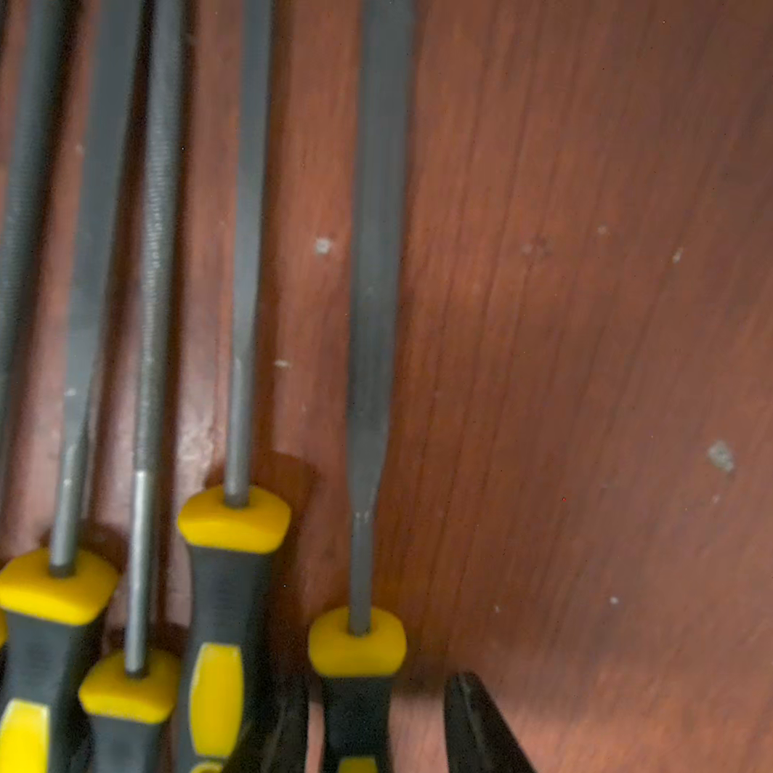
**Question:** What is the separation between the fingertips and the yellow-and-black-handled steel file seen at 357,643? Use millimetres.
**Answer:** It's 19 millimetres.

